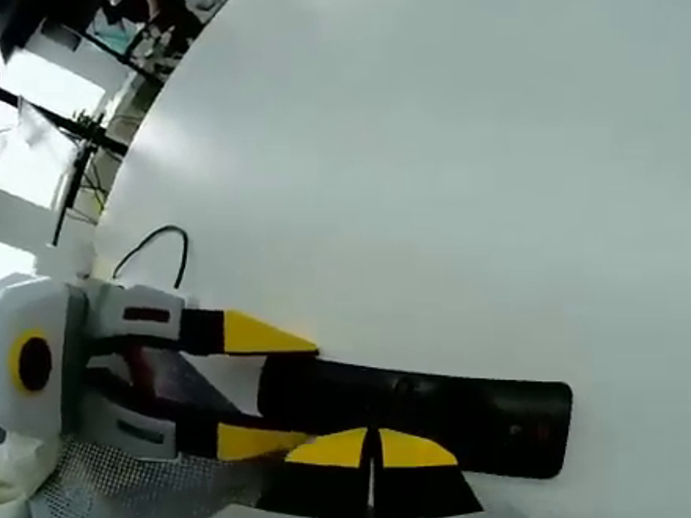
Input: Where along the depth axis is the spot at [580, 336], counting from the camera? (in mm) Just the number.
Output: 105
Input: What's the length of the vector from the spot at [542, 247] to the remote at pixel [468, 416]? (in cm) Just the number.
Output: 7.8
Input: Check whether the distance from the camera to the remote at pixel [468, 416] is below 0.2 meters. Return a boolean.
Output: true
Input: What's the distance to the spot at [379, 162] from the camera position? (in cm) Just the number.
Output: 18.9
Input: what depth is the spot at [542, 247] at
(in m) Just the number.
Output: 0.125
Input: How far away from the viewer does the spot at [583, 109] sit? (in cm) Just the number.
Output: 12.5
